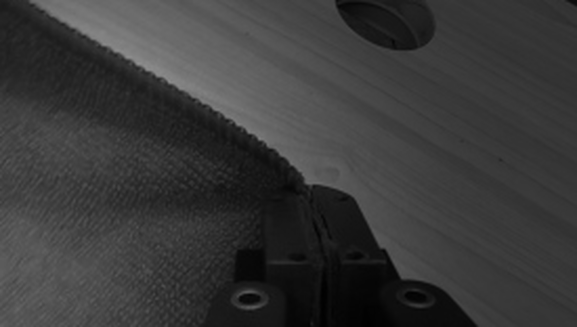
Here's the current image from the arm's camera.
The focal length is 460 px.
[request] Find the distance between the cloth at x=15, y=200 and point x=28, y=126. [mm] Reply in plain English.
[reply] Around 24 mm.
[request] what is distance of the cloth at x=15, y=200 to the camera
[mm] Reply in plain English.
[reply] It's 118 mm away.
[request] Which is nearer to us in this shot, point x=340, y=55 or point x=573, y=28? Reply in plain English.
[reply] That would be point x=340, y=55.
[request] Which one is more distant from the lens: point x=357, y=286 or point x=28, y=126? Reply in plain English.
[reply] Point x=28, y=126 is further away.
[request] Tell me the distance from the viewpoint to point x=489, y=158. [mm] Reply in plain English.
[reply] 189 mm.
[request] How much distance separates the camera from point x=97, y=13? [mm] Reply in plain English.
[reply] Roughly 176 mm from the viewpoint.
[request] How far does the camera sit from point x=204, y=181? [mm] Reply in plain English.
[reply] Estimated at 125 mm.
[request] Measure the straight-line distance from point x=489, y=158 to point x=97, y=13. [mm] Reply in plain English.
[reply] They're about 166 mm apart.
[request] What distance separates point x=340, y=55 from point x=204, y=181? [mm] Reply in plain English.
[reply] Close to 99 mm.
